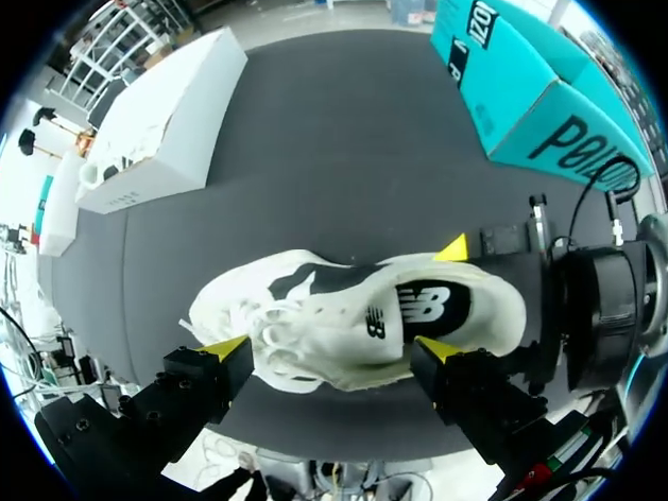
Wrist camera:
- Which object, the shoe at (344, 324) or the spot at pixel (255, 234), has more distance to the camera?
a: the shoe at (344, 324)
b: the spot at pixel (255, 234)
- b
- please estimate depth for the spot at pixel (166, 303)
a: 25.2 centimetres
b: 71.6 centimetres
c: 50.6 centimetres
d: 35.7 centimetres
- a
- Please report the distance between the lens and the spot at pixel (405, 266).
a: 13.8 centimetres
b: 29.3 centimetres
- a
- Which is nearer to us in this shot, the spot at pixel (183, 121) or the spot at pixel (261, 89)?
a: the spot at pixel (183, 121)
b: the spot at pixel (261, 89)
- a
- I need the actual distance from the spot at pixel (405, 266) to the spot at pixel (183, 121), not the on-screen one.
a: 123.5 centimetres
b: 28.6 centimetres
c: 59.4 centimetres
d: 13.7 centimetres
- b
